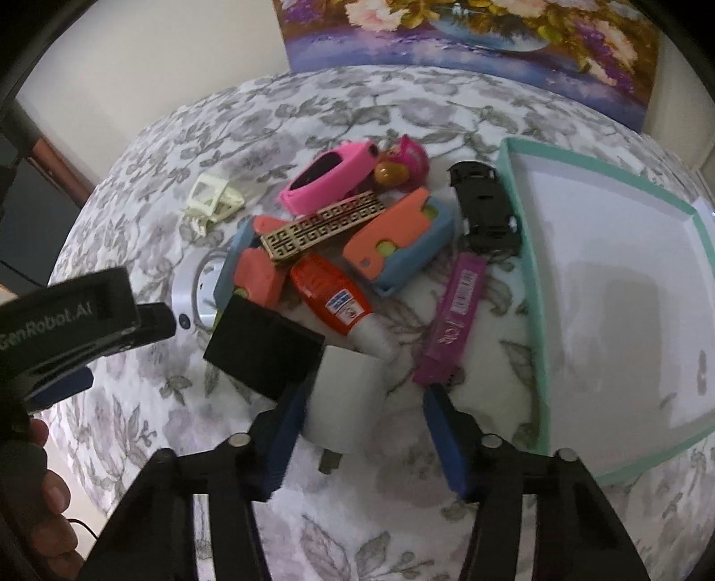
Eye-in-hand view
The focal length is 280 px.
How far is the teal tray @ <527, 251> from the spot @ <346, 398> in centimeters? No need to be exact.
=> 12 cm
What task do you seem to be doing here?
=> Picking up small items, perhaps to put them in the tray
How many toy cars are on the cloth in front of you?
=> One
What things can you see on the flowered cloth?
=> A white tray with a green rim, a black toy car, a red bottle with a white cap, a pink band, a purple item with a barcode label, a black box, a white block-like item, orange and blue plastic pieces, and a few other small items
